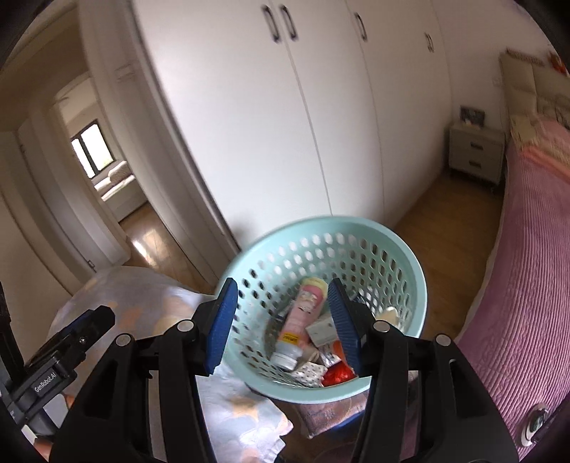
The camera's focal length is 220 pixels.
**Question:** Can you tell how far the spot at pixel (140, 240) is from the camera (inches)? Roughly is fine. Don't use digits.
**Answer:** Eighty-nine inches

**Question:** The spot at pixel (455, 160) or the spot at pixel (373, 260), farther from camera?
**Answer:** The spot at pixel (455, 160)

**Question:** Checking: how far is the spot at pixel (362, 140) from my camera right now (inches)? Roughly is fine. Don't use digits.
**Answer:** Thirty inches

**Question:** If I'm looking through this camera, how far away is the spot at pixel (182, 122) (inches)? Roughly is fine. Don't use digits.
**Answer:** Fifteen inches

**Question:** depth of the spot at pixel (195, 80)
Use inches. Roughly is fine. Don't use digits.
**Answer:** Fourteen inches

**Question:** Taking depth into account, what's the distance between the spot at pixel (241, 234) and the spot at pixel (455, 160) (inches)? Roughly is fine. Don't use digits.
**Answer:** Sixty-eight inches

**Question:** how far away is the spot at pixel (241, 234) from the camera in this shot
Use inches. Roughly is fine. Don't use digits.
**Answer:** Twenty-three inches

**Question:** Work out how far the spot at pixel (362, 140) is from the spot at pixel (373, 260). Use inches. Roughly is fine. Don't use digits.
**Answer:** Twenty-four inches

